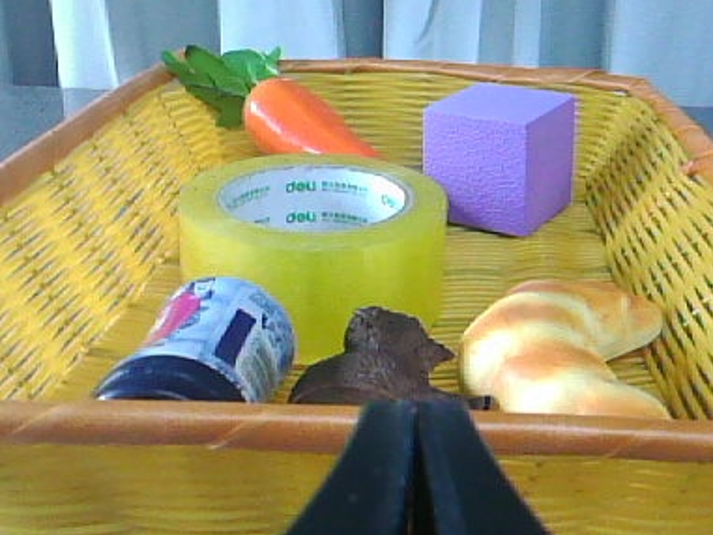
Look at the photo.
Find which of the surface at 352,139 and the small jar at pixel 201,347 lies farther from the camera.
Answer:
surface at 352,139
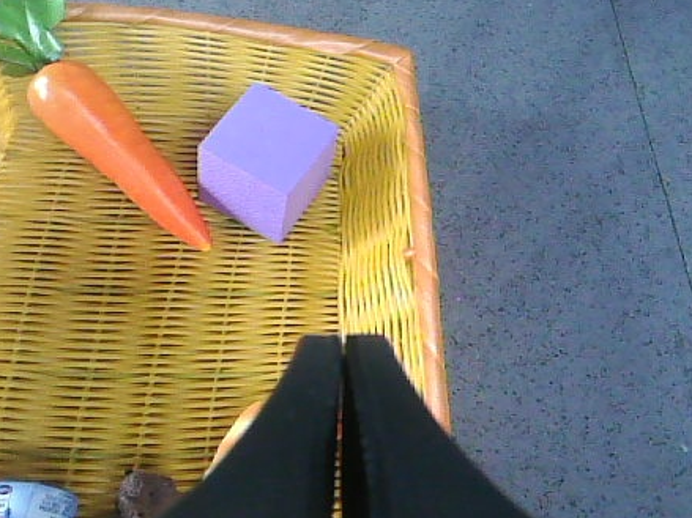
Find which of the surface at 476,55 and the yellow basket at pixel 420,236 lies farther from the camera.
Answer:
surface at 476,55
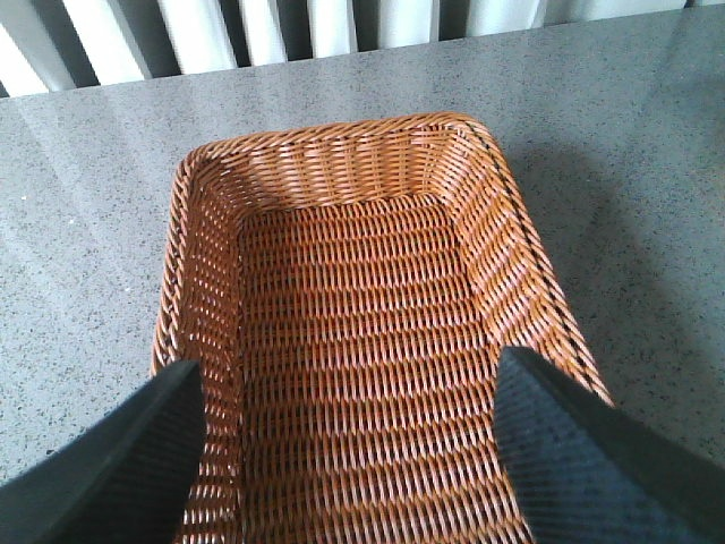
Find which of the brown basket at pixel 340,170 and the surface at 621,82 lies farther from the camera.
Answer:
surface at 621,82
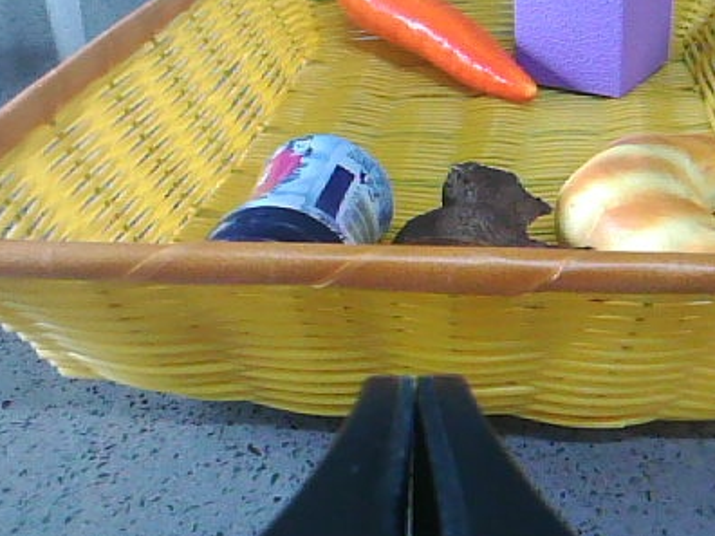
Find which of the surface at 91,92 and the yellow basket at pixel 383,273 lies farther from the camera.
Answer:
surface at 91,92
